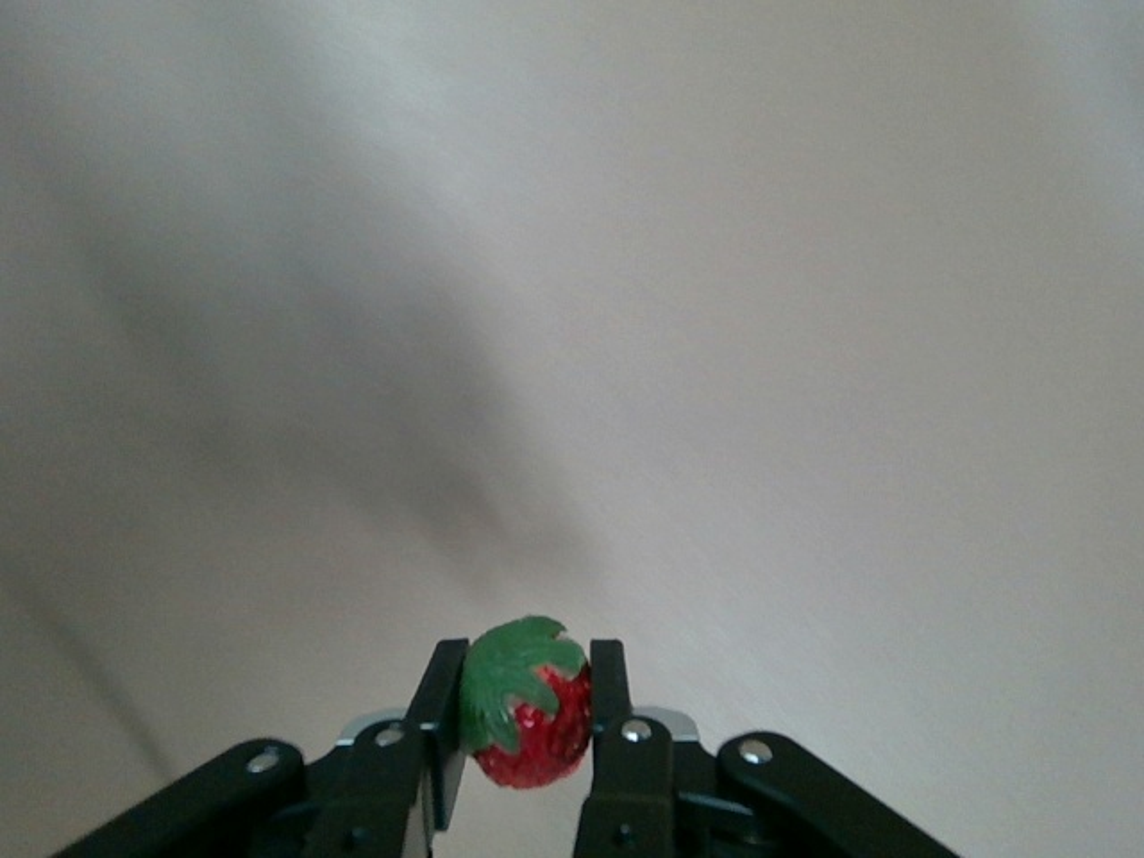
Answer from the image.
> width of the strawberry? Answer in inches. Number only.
1.0
